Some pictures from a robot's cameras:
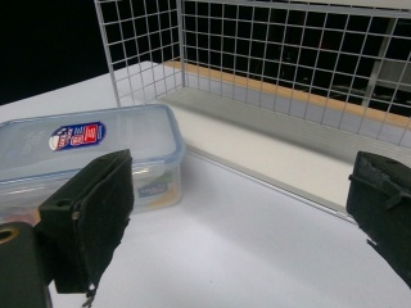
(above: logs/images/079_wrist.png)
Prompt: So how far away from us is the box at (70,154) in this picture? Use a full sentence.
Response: The estimated depth of the box at (70,154) from the camera is 10.1 in.

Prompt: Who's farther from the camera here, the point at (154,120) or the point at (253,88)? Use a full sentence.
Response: Between the point at (154,120) and the point at (253,88), the more distant from the lens is the point at (253,88).

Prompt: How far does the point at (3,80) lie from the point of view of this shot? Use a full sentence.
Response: The point at (3,80) appears at a camera distance of 22.8 in.

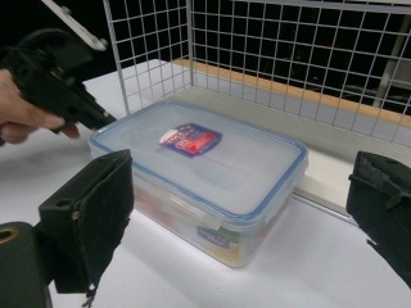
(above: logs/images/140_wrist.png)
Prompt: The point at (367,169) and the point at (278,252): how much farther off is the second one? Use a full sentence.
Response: The point at (278,252) is more remote from the camera than the point at (367,169) by 6.4 in.

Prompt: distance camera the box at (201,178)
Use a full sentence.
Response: The camera sees the box at (201,178) at a depth of 8.8 in.

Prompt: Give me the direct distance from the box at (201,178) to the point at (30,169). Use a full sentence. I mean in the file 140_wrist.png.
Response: The box at (201,178) and the point at (30,169) are 9.7 in apart.

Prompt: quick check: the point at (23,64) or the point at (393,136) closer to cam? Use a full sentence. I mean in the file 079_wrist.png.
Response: Looking at the point at (23,64) and the point at (393,136), what sits nearer the lens is the point at (393,136).

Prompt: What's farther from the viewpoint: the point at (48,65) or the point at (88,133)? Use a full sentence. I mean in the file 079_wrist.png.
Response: In terms of distance to the camera, between the point at (48,65) and the point at (88,133) the larger belongs to the point at (48,65).

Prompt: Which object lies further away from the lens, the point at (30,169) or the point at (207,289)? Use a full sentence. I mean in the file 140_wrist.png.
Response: Of the point at (30,169) and the point at (207,289), the more remote from the camera is the point at (30,169).

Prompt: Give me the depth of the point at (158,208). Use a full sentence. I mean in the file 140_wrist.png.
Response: The depth of the point at (158,208) is 9.8 in.

